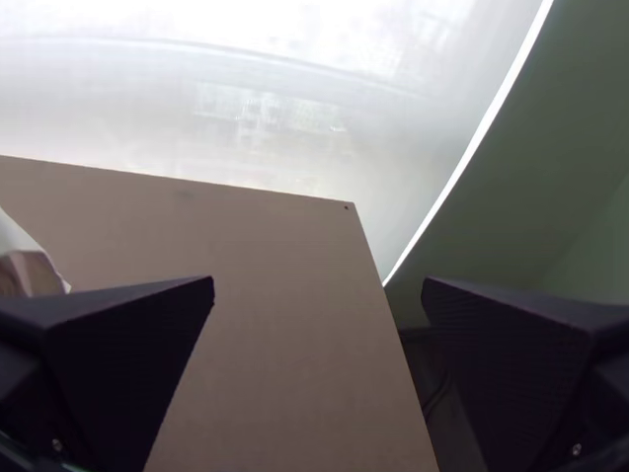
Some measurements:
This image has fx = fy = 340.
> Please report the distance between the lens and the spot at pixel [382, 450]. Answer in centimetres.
33.8 centimetres
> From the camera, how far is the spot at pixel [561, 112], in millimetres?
646 millimetres
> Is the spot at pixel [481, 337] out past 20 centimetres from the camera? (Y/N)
N
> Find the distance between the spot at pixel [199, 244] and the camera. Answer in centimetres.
47.4 centimetres
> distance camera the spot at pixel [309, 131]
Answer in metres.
0.620 metres
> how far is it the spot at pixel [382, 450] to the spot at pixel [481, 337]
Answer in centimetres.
35.3 centimetres
